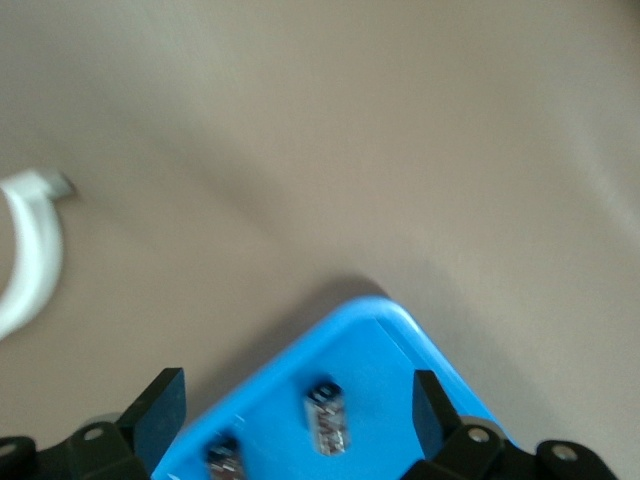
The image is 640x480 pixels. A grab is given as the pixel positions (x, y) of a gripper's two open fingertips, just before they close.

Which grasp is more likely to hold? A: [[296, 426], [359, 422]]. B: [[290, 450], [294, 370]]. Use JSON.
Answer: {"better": "A", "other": "slips"}

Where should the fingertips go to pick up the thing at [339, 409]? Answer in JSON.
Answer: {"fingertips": [[295, 414], [357, 407]]}

